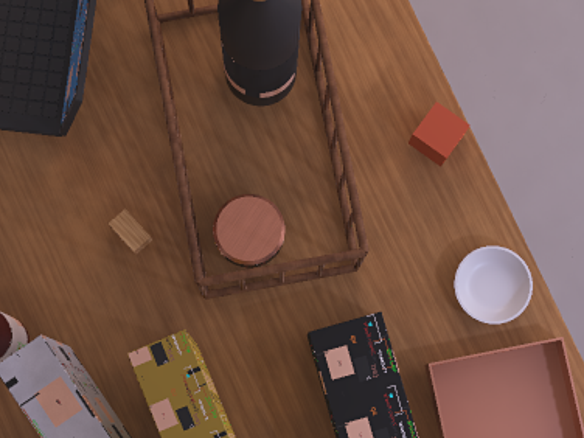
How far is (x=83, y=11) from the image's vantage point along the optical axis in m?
1.414

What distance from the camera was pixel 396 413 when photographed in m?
1.418

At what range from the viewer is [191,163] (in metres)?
1.520

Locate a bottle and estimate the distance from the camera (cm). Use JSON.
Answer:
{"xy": [260, 34], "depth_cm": 128.9}

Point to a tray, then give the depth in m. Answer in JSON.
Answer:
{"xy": [507, 412], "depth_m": 1.475}

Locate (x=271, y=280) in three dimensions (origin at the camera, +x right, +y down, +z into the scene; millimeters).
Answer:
(-25, 73, 1488)

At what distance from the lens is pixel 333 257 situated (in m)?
1.363

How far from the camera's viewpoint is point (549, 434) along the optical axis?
57.94 inches

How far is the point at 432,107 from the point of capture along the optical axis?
1487mm

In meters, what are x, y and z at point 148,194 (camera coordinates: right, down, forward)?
(-0.173, -0.029, 1.513)

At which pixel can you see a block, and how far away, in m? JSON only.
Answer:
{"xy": [131, 232], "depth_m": 1.480}

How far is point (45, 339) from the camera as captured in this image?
4.268 feet

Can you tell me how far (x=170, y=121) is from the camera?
138.4 centimetres
